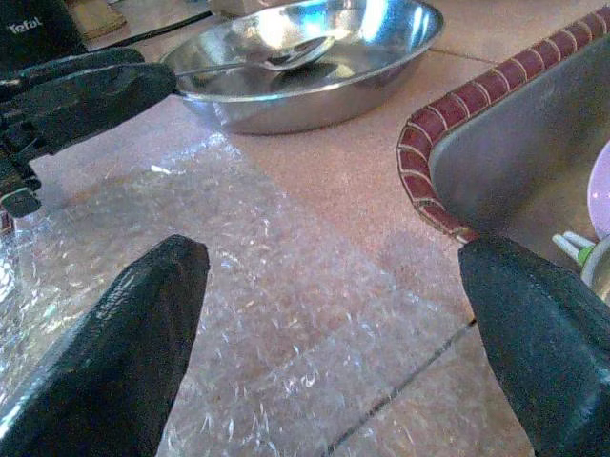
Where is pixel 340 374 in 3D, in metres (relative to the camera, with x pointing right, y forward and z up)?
(0.010, 0.109, -0.044)

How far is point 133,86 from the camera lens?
0.19 meters

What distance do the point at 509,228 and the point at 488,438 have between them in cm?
25.6

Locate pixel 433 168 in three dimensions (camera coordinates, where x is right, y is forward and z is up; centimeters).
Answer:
(6.6, 19.6, 2.8)

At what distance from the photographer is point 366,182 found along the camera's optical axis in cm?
17.5

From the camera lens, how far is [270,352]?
0.12m

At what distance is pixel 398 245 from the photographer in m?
0.14

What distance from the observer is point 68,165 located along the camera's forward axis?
24.1cm

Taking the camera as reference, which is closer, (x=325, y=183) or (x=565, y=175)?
(x=325, y=183)

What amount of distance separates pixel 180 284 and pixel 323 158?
5.15 inches

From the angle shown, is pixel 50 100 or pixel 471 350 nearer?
pixel 471 350

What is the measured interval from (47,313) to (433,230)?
15.3 centimetres

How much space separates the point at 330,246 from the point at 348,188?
3.7cm

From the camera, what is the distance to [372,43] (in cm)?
27.5

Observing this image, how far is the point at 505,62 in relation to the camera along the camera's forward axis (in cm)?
24.5

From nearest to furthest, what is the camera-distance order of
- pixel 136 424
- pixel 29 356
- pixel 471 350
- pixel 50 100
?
pixel 136 424 < pixel 471 350 < pixel 29 356 < pixel 50 100

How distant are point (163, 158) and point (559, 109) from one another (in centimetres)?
28.2

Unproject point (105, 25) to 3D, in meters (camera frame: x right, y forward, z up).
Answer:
(-0.273, 0.517, 0.270)

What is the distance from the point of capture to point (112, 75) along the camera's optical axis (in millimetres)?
184

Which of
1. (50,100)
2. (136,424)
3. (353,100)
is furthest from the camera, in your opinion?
(353,100)

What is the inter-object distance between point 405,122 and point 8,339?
206 mm

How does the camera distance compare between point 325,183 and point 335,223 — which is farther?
point 325,183

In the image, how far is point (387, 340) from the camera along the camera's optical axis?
0.377ft
